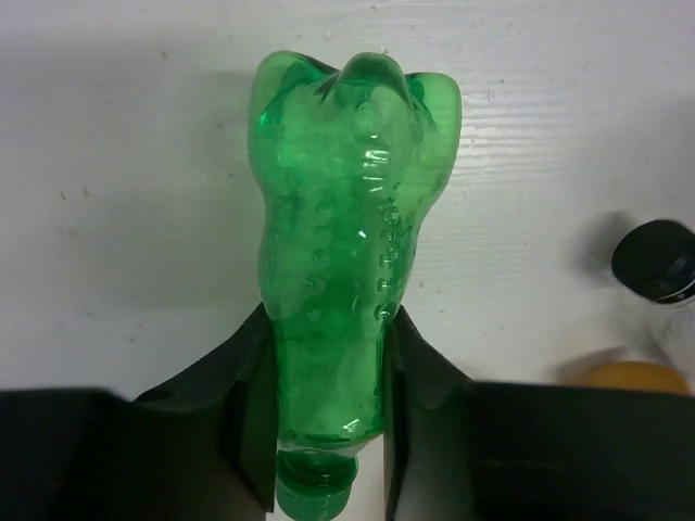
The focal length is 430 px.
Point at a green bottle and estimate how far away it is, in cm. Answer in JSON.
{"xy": [353, 145], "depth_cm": 9.6}
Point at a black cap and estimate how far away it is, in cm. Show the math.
Position in the image: (655, 255)
Endpoints: (653, 221), (653, 301)
Size in the image = 301 - 221 = 80 px
Actual size ≈ 3.3 cm
Depth = focal length · actual size / size in the image = 430 · 3.3 / 80 = 17.7 cm
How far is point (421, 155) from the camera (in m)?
0.10
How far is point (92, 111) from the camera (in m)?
0.14
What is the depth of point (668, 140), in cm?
18.3
